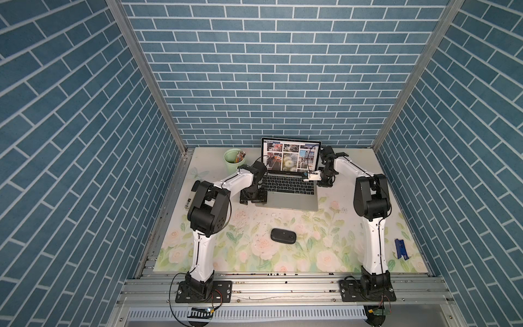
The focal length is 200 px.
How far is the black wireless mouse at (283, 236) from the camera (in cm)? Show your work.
Edge pixels: (270, 234), (296, 238)
Real size ≈ 11.2 cm
Size in the image = √((296 - 270)² + (238 - 234)²) = 26 px
Distance from the camera = focal length · real size / size in the image = 200 · 11.2 / 26 = 86.2 cm
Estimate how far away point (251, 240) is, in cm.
88.0
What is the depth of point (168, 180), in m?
1.10
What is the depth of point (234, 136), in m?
1.20
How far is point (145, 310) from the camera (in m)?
0.72
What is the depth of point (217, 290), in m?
0.75
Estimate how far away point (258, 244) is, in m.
0.87
